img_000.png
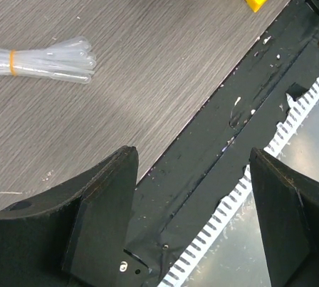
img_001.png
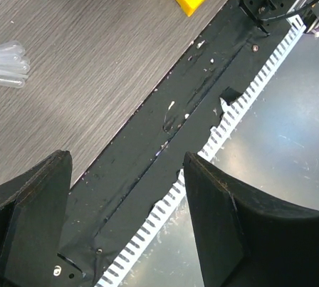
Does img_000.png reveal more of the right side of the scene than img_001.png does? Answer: No
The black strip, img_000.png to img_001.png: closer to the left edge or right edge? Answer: Left edge
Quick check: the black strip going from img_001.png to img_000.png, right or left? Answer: Right
